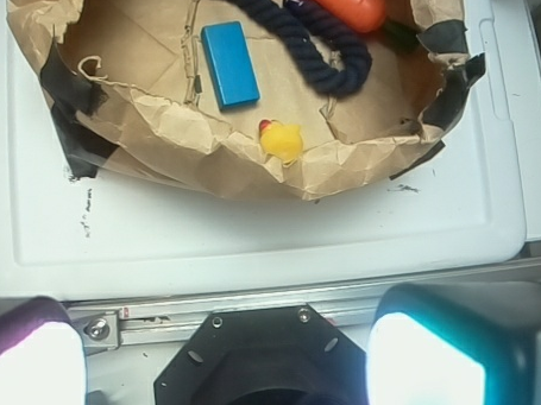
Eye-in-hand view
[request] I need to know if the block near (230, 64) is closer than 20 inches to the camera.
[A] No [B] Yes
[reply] [B] Yes
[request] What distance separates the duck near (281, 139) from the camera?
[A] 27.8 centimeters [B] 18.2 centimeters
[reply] [A] 27.8 centimeters
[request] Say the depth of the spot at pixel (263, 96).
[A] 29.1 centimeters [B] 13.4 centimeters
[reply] [A] 29.1 centimeters
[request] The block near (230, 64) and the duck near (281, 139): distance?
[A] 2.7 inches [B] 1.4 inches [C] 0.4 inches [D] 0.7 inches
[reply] [A] 2.7 inches
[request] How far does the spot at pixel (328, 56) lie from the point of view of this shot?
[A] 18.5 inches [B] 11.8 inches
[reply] [B] 11.8 inches
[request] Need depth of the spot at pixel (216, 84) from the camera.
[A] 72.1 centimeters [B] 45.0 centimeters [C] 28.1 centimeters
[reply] [C] 28.1 centimeters
